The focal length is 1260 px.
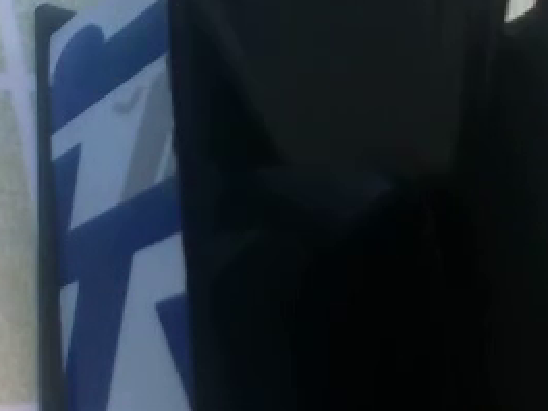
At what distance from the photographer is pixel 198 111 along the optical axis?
14.7 cm

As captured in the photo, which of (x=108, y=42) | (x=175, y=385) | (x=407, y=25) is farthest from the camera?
(x=108, y=42)

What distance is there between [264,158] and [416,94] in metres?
0.03

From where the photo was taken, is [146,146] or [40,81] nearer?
[146,146]

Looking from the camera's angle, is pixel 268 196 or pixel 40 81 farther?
pixel 40 81

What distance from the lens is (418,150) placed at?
0.435 feet

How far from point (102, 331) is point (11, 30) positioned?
50mm

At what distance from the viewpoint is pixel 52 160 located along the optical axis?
18.2 cm

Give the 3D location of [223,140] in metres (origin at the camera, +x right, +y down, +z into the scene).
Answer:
(-0.006, -0.008, 0.148)

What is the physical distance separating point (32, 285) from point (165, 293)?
0.03 m

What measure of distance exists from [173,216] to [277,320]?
0.02 m

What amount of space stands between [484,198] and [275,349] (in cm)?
3.6

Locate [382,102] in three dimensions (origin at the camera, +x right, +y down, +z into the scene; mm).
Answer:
(11, -10, 131)

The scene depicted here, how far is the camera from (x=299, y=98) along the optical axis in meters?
0.13

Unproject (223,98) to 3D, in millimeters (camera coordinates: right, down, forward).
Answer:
(-6, -12, 148)

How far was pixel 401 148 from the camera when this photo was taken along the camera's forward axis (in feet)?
0.44

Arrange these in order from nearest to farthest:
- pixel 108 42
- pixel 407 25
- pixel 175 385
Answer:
pixel 407 25 < pixel 175 385 < pixel 108 42

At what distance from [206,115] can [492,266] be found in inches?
1.86

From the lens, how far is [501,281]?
0.17 metres

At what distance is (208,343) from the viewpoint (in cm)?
14.5

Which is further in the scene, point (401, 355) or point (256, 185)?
point (401, 355)

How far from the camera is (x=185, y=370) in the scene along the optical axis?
14.4cm

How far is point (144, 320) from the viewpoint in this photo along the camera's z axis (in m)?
0.15
